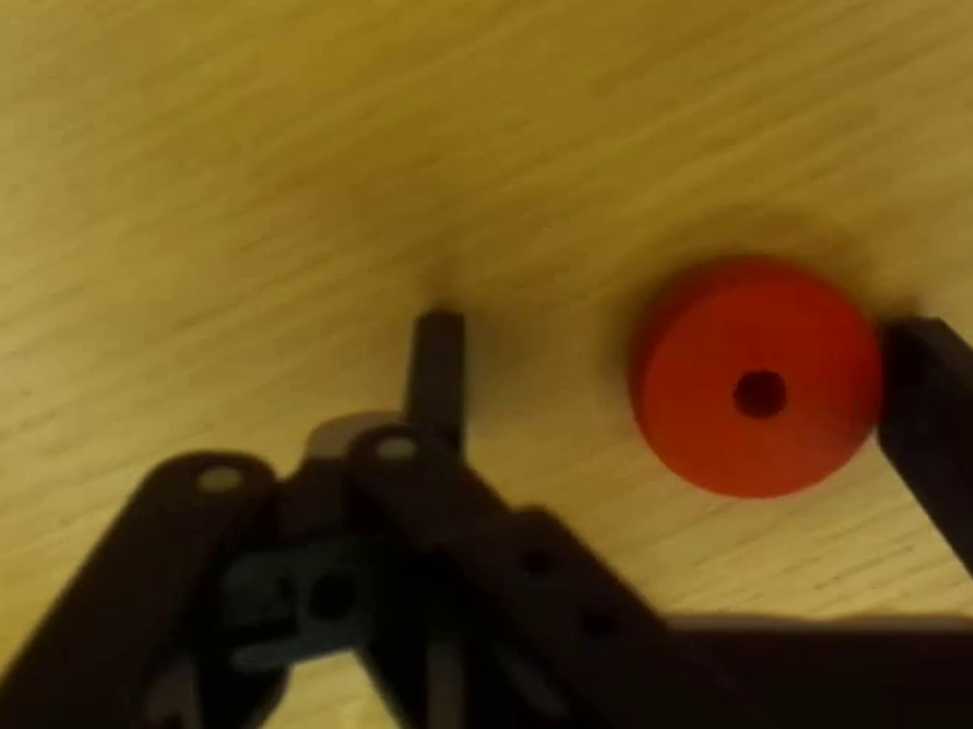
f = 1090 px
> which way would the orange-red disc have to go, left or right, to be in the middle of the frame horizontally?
left
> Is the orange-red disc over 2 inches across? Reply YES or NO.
NO
